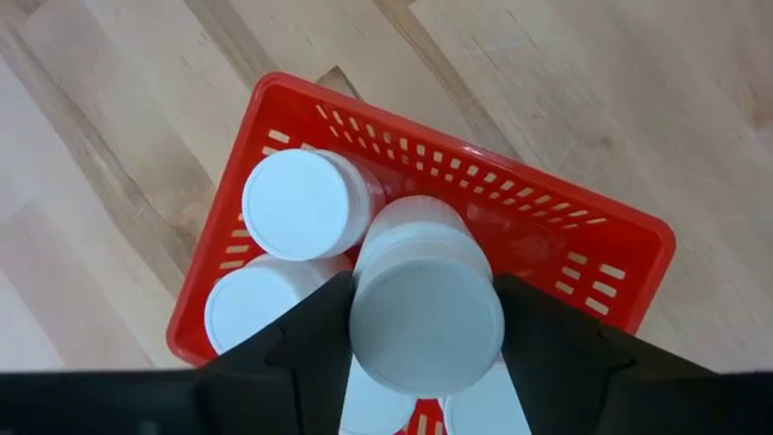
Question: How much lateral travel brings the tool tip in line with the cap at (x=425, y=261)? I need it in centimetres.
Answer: Left by 0.2 centimetres.

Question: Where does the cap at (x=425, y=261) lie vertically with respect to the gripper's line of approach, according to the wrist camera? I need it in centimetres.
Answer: Up by 1.8 centimetres.

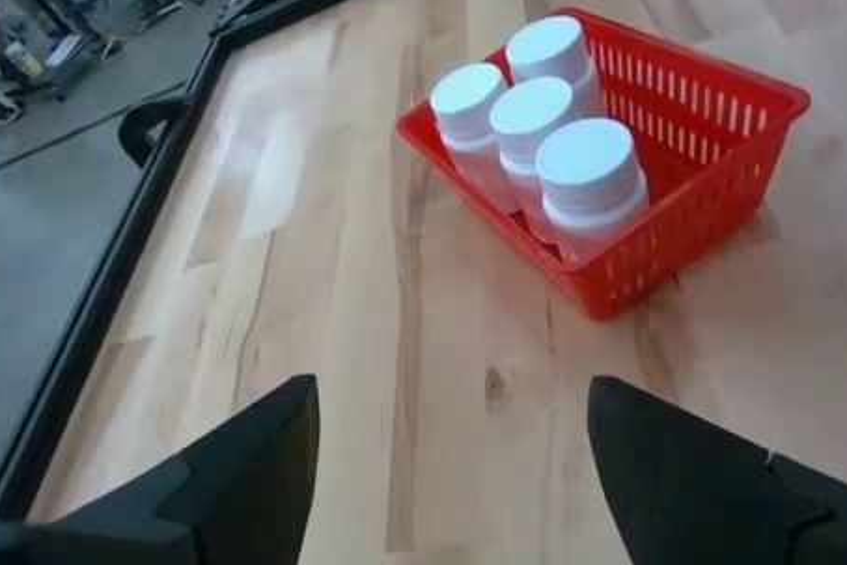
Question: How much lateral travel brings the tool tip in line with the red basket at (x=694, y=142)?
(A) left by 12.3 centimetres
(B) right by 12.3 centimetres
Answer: B

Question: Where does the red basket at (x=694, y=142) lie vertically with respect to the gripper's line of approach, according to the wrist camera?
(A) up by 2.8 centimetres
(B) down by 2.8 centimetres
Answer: A

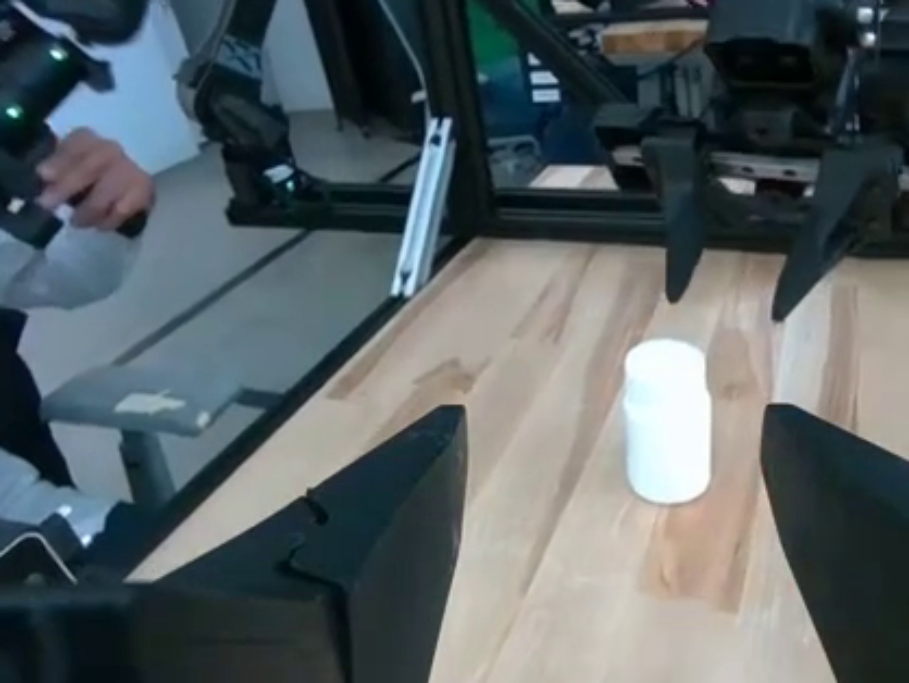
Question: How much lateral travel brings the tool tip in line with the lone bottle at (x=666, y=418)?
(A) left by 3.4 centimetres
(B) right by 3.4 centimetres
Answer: B

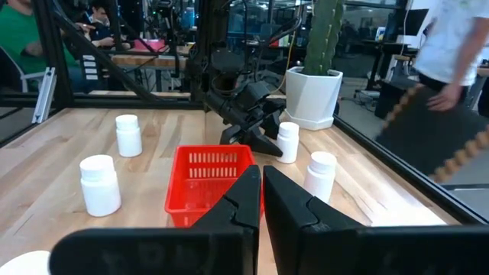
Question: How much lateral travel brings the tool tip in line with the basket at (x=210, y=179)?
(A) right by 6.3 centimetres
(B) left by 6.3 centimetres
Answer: B

